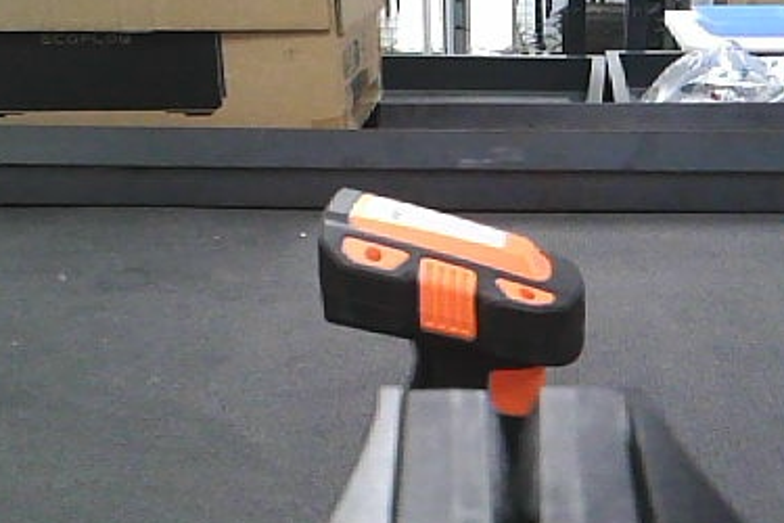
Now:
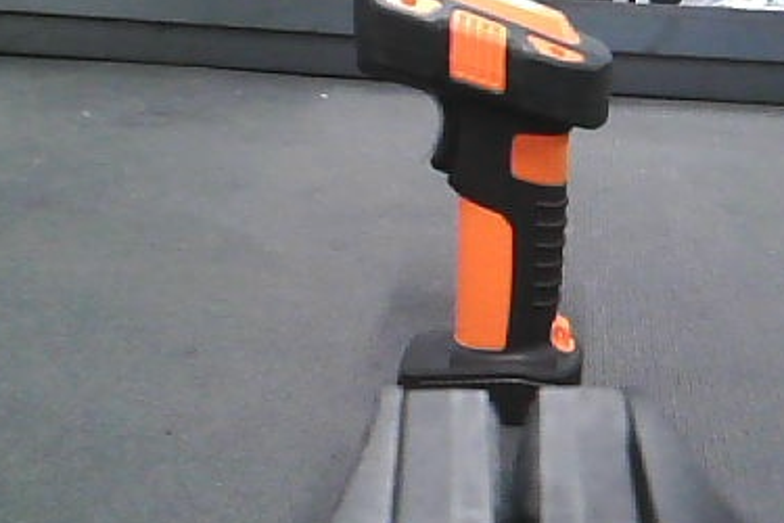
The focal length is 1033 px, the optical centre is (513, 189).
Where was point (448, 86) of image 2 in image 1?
[419, 335]
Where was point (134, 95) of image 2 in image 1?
[112, 249]
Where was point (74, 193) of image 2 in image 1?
[51, 382]
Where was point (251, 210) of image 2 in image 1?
[233, 391]
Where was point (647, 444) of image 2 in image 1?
on the gripper
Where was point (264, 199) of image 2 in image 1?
[245, 376]
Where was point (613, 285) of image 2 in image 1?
hidden
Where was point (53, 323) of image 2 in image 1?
out of view
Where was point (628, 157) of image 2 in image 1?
[612, 292]
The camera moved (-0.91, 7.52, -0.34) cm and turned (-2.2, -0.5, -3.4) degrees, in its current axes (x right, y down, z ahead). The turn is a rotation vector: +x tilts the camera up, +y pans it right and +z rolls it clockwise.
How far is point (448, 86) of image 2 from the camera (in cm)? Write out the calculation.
Same point in image 1: (419, 335)
Lens distortion: small
Corrected for the turn = (419, 335) rotated by (2.2, 0.5, 3.4) degrees = (421, 289)
Shift in y = 289 − 86 = 203 px
Pixels from centre = 289 − 189 = 100 px
Depth = (focal length × move down − pixels from centre × move ahead) / shift = (1033 × 7.52 − 100 × (-0.34)) / 203 = (7768.16 − (-34)) / 203 = 7802.16 / 203 = 38.4 cm
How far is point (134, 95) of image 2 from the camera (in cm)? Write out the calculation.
Same point in image 1: (112, 249)
Lens distortion: small
Corrected for the turn = (112, 249) rotated by (2.2, 0.5, 3.4) degrees = (121, 186)
Shift in y = 186 − 95 = 91 px
Pixels from centre = 186 − 189 = -3 px
Depth = (focal length × move down − pixels from centre × move ahead) / shift = (1033 × 7.52 − (-3) × (-0.34)) / 91 = (7768.16 − 1.02) / 91 = 7767.14 / 91 = 85.4 cm
